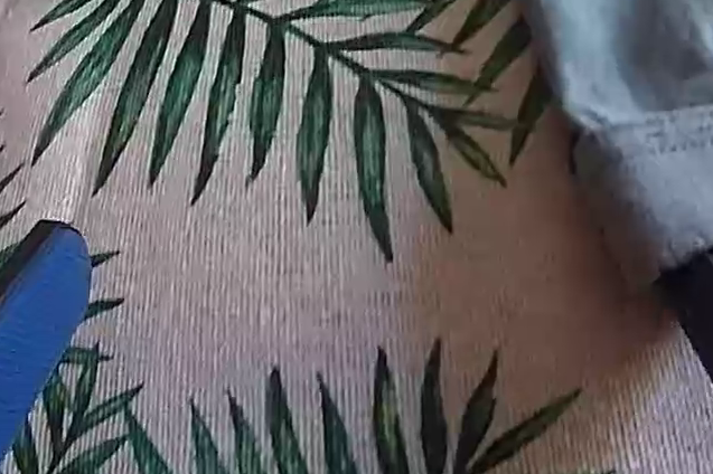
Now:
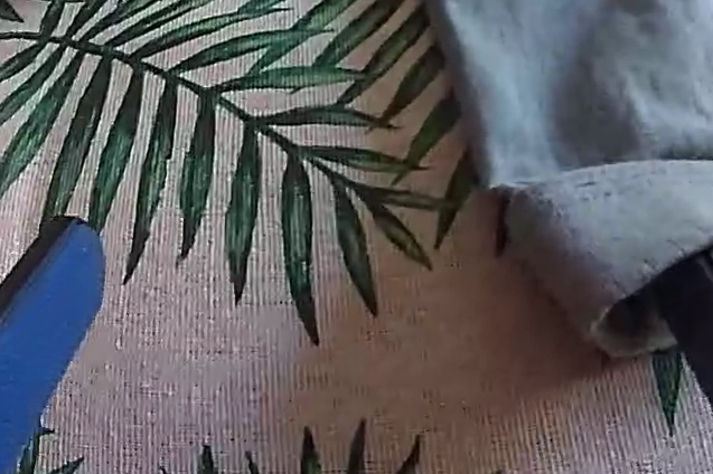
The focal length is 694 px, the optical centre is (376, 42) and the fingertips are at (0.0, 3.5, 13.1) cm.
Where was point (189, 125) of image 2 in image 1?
[258, 52]
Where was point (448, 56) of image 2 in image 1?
out of view
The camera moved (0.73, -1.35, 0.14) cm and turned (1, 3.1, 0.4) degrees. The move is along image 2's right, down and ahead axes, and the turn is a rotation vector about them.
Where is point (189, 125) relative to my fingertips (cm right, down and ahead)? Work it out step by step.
In image 1: (258, 52)
Lens distortion: small
With the camera's turn undone = (258, 52) rotated by (-1, -3.1, -0.4) degrees = (219, 65)
Parallax in y = 65 - 125 = -60 px
Pixels from centre = 65 - 42 = 23 px
Depth = (focal length × move down - pixels from centre × move ahead) / parallax = (694 × (-1.35) - 23 × 0.14) / (-60) = (-936.9 - 3.22) / (-60) = -940.12 / (-60) = 15.7 cm
Right of the camera ≈ -4.4 cm
Down from the camera ≈ 1.9 cm
Offset = (right, down, depth) - fingertips = (-4.4, 1.9, 15.7) - (0.0, 3.5, 13.1) = (-4.4, -1.6, 2.6) cm
Between the fingers? no
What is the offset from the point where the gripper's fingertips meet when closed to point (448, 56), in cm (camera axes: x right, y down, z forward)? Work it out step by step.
In image 1: out of view, so can't triangulate
Estimated depth ≈ 14.8 cm
Right of the camera = (x - centre x) × depth / focal length = (448 - 376) × 14.8 / 694 = 1.5 cm
Down from the camera = (y - centre y) × depth / focal length = (56 - 42) × 14.8 / 694 = 0.3 cm
Offset = (right, down, depth) - fingertips = (1.5, 0.3, 14.8) - (0.0, 3.5, 13.1) = (1.5, -3.2, 1.7) cm
Between the fingers? no
